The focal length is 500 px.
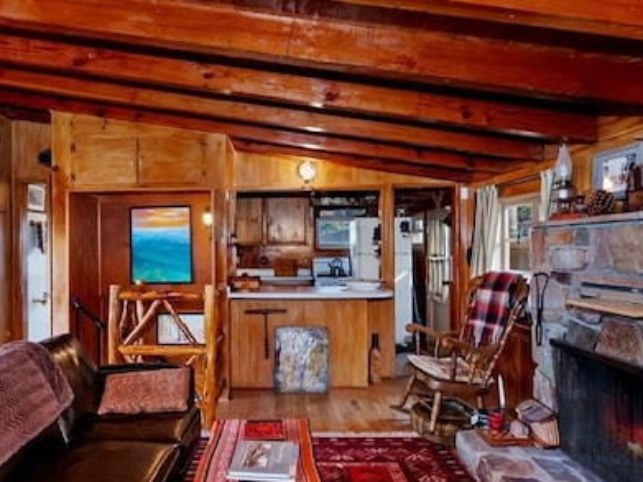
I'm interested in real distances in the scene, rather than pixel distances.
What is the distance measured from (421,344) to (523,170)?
3078 millimetres

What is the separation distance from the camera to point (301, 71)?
10.3ft

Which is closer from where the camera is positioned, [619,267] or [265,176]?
[619,267]

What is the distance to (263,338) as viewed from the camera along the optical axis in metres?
4.99

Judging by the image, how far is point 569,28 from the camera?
1.94 meters

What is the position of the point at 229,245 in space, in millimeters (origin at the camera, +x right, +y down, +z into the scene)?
(-1014, 56, 5333)

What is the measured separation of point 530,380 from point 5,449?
11.4 feet

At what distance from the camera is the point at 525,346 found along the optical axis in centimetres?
399

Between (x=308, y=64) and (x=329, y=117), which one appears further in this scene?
(x=329, y=117)

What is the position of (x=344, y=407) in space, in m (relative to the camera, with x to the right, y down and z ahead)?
(0.19, 1.46, 4.36)

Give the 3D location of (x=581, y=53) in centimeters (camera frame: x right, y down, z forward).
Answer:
(122, -89, 255)

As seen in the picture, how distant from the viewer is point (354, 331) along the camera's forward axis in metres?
5.08

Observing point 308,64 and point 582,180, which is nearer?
point 308,64

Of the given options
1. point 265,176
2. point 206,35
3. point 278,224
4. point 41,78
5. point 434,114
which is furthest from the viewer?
point 278,224

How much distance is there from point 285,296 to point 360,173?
1.59 m

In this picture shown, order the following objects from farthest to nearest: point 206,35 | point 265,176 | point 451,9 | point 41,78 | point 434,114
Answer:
1. point 265,176
2. point 41,78
3. point 434,114
4. point 206,35
5. point 451,9

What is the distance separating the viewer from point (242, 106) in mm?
3844

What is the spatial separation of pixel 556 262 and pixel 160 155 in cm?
330

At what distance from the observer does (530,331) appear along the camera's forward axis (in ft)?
12.7

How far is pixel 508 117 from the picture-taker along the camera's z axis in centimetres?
317

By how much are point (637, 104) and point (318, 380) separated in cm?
338

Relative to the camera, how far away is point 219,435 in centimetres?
234

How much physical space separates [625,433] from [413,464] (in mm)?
1202
